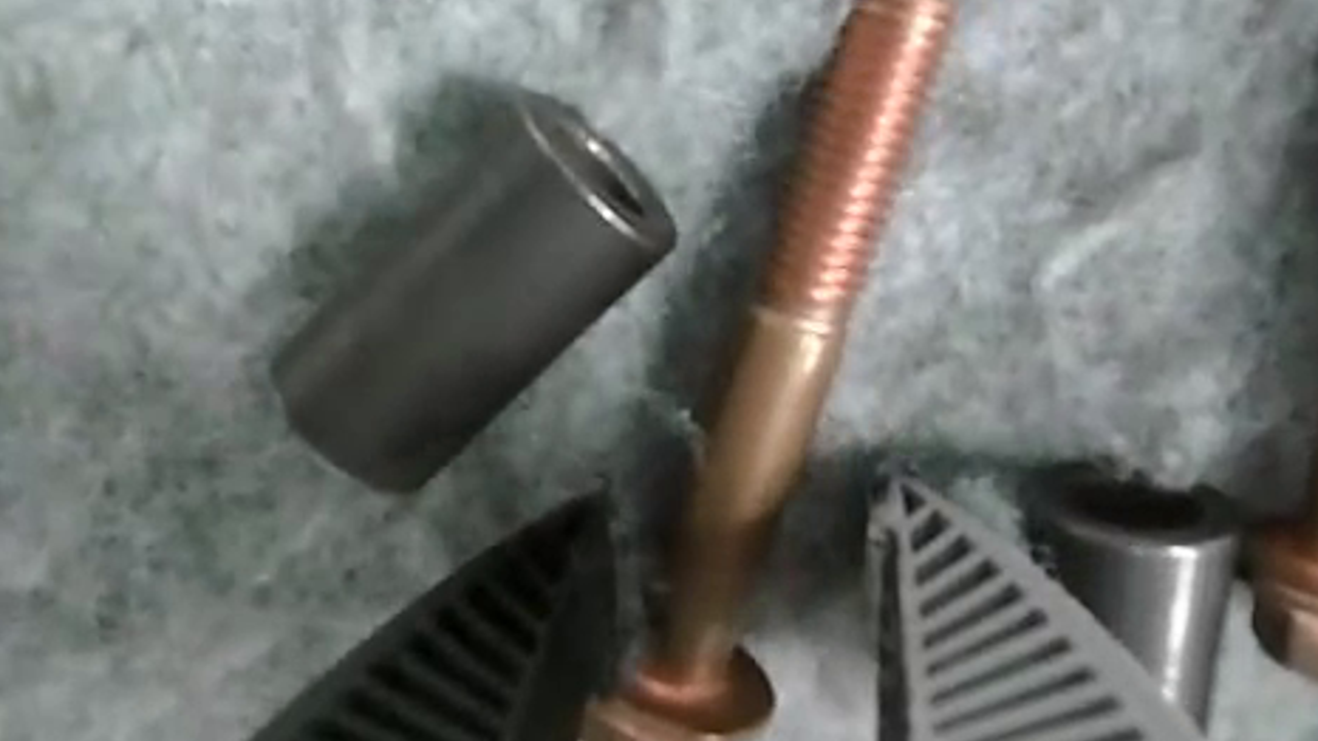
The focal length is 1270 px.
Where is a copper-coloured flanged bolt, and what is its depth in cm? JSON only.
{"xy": [697, 697], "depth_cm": 11.8}
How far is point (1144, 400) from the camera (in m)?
0.11
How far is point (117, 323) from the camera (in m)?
0.12
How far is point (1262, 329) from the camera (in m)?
0.11
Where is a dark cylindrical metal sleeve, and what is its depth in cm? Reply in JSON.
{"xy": [552, 227], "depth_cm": 10.0}
